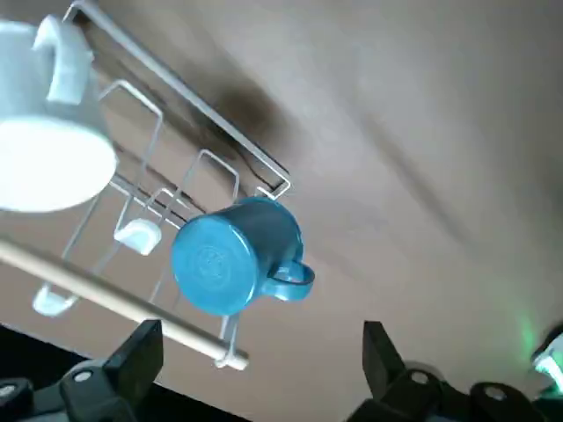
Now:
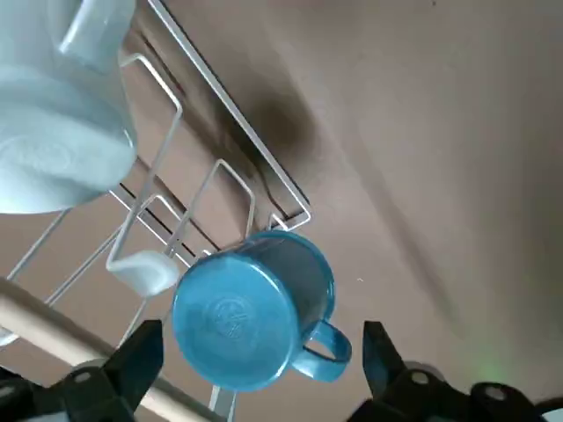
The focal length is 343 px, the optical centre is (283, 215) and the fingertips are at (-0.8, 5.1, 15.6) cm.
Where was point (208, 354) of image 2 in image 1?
[200, 291]
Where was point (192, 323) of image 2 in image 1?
[184, 269]
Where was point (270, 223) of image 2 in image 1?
[256, 194]
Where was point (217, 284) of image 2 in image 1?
[196, 238]
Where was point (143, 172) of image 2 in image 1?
[137, 165]
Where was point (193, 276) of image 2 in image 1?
[181, 235]
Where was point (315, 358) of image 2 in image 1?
[282, 284]
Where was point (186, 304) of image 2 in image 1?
[178, 256]
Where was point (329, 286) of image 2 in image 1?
[296, 236]
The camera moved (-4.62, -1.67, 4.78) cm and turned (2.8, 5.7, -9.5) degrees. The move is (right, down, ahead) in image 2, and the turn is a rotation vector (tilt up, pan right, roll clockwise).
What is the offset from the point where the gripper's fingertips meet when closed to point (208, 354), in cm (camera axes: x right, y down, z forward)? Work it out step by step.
Match in image 1: (200, 291)
Lens distortion: small
Corrected for the turn = (200, 291) rotated by (-2.8, -5.7, 9.5) degrees = (148, 293)
Parallax in y = 293 − 354 = -61 px
Pixels from centre = 293 − 215 = 78 px
Depth = (focal length × move down − pixels from centre × move ahead) ÷ parallax = (343 × (-1.67) − 78 × 4.78) ÷ (-61) = (-572.81 − 372.84) ÷ (-61) = -945.65 ÷ (-61) = 15.5 cm
Right of the camera = (x − centre x) × depth ÷ focal length = (208 − 283) × 15.5 ÷ 343 = -3.4 cm
Down from the camera = (y − centre y) × depth ÷ focal length = (354 − 215) × 15.5 ÷ 343 = 6.3 cm
From the fingertips = (right, down, depth) − fingertips = (-3.4, 6.3, 15.5) − (-0.8, 5.1, 15.6) = (-2.6, 1.2, -0.1) cm
Between the fingers? maybe
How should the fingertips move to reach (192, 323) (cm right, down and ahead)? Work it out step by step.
Match in image 1: (184, 269)
Lens distortion: small
Corrected for the turn = (184, 269) rotated by (-2.8, -5.7, 9.5) degrees = (136, 268)
Parallax in x = 136 − 192 = -56 px
Pixels from centre = 136 − 283 = -147 px
Depth = (focal length × move right − pixels from centre × move ahead) ÷ parallax = (343 × (-4.62) − (-147) × 4.78) ÷ (-56) = (-1584.66 − (-702.66)) ÷ (-56) = -882 ÷ (-56) = 15.8 cm
Right of the camera = (x − centre x) × depth ÷ focal length = (192 − 283) × 15.8 ÷ 343 = -4.2 cm
Down from the camera = (y − centre y) × depth ÷ focal length = (323 − 215) × 15.8 ÷ 343 = 5.0 cm
From the fingertips = (right, down, depth) − fingertips = (-4.2, 5.0, 15.8) − (-0.8, 5.1, 15.6) = (-3.4, -0.1, 0.2) cm
Between the fingers? maybe
